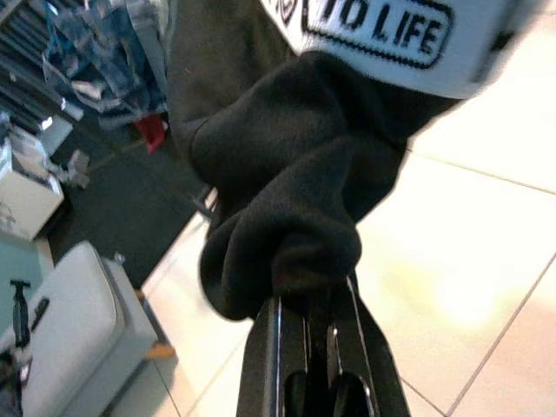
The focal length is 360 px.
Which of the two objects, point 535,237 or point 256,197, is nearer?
point 256,197

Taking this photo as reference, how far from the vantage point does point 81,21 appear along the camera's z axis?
0.776 m

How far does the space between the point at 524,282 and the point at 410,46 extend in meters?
0.864

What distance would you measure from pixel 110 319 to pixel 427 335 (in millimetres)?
825

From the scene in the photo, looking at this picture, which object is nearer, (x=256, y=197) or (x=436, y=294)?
(x=256, y=197)

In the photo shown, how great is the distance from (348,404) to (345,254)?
2.9cm

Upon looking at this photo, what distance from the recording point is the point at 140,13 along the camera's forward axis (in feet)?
2.565

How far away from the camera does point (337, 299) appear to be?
0.252 feet

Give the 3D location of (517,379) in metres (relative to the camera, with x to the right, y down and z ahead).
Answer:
(0.472, 0.342, 0.691)

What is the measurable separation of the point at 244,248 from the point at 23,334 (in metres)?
1.336

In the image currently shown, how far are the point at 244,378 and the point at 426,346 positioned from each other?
85.5 cm

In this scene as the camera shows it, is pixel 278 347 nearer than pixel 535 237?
Yes

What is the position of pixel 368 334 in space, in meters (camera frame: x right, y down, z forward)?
(0.018, 0.026, 0.071)

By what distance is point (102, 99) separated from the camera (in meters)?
0.847

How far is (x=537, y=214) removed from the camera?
0.815 metres

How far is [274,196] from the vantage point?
77mm

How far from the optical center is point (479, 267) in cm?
82.4

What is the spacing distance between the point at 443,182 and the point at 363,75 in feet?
3.249

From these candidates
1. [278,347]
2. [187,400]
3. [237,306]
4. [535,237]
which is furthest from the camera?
[187,400]

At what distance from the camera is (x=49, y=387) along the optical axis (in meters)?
0.906

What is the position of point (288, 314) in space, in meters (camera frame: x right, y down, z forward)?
(0.002, 0.023, 0.075)

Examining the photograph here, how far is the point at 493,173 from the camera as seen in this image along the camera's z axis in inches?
35.86

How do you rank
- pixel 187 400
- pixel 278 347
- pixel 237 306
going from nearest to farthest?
pixel 278 347
pixel 237 306
pixel 187 400
